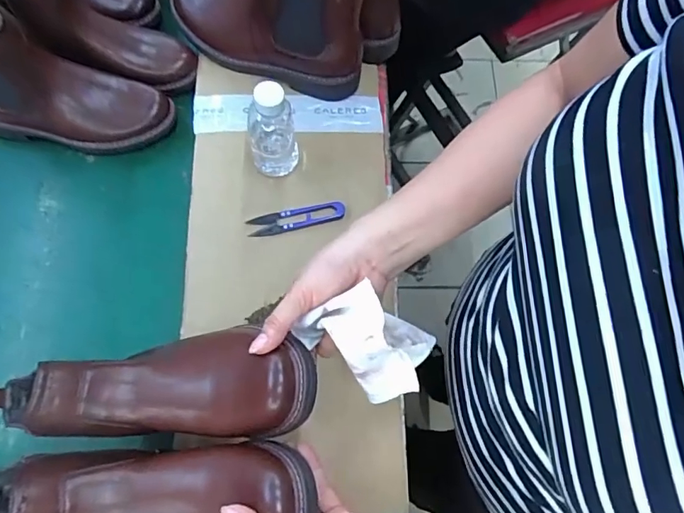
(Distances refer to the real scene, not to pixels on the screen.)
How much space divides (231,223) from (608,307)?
1.452 feet

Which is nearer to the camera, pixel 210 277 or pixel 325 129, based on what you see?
pixel 210 277

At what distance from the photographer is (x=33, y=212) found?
2.064ft

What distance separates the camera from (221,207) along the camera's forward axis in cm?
59.6

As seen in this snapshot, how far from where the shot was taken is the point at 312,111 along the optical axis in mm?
654

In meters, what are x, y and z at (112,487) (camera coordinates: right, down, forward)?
(-0.178, 0.180, 0.379)

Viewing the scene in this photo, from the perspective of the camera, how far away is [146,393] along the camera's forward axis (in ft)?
1.345

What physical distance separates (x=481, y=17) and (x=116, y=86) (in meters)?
0.535

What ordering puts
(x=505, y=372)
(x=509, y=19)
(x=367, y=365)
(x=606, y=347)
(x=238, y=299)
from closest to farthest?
(x=606, y=347) → (x=505, y=372) → (x=367, y=365) → (x=238, y=299) → (x=509, y=19)

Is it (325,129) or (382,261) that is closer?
(382,261)

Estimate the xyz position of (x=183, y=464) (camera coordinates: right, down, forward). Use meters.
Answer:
(-0.127, 0.166, 0.389)

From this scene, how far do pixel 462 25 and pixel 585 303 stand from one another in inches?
24.73

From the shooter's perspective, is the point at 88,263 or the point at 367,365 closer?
the point at 367,365

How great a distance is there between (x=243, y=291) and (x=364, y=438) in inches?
8.43

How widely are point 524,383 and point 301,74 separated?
1.577 ft

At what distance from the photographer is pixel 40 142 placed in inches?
25.59

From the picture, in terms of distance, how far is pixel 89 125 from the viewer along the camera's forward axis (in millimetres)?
636

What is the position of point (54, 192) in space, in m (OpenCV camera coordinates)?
(-0.373, -0.083, 0.634)

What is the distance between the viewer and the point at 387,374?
371 millimetres

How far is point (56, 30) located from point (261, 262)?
1.237ft

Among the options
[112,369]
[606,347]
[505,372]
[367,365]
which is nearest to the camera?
[606,347]

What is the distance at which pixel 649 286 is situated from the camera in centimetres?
21.1

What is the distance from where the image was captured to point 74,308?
605 mm
